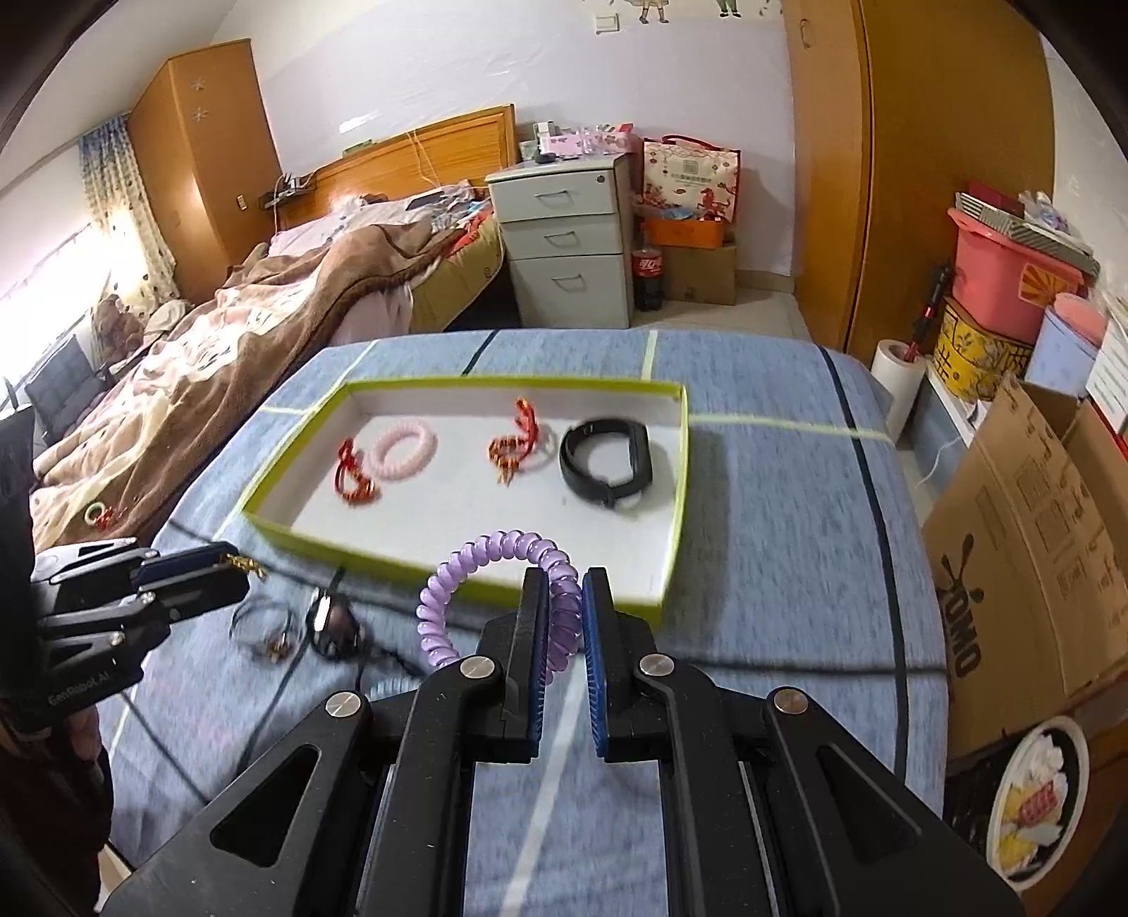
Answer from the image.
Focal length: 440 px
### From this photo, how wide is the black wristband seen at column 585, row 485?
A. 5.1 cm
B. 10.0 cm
A

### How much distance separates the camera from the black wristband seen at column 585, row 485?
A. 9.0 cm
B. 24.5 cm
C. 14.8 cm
B

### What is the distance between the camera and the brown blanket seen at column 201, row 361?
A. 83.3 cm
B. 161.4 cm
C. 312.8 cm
A

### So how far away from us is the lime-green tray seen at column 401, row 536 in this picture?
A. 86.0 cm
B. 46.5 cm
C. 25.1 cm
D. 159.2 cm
C

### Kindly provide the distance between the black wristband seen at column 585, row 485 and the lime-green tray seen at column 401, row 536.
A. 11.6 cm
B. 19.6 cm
A

